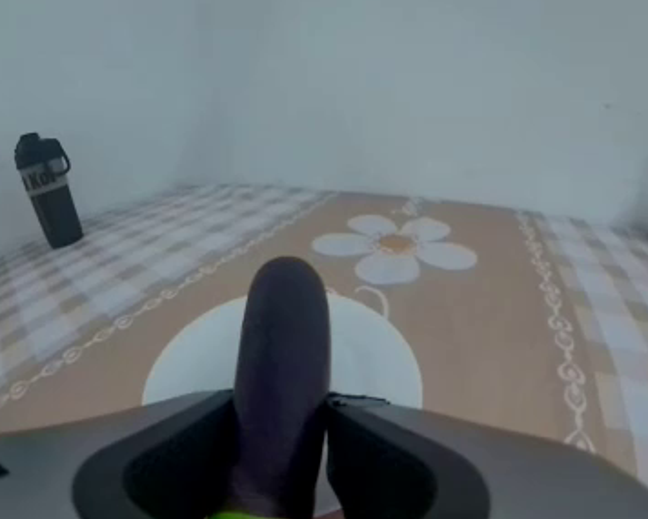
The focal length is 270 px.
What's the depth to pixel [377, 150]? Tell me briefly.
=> Around 495 mm.
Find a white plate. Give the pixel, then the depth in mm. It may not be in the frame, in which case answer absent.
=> [182, 365], 153 mm
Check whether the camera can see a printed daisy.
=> Yes
